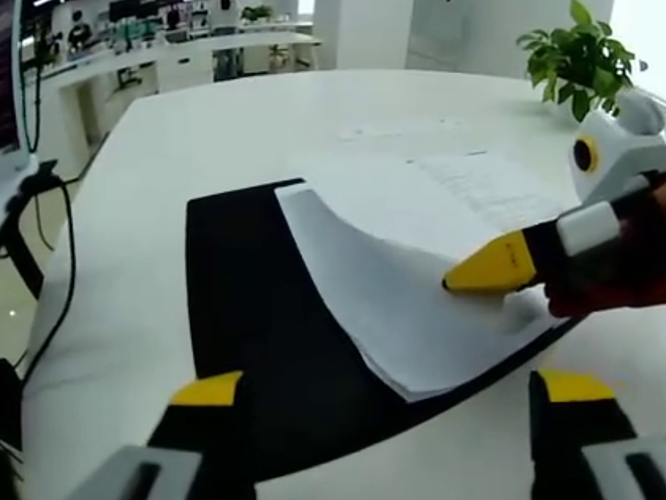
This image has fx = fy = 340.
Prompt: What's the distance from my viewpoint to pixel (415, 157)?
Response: 476mm

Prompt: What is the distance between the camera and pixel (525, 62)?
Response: 2105mm

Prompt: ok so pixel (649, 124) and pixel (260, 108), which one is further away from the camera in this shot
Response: pixel (260, 108)

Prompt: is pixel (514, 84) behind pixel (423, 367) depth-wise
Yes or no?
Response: yes

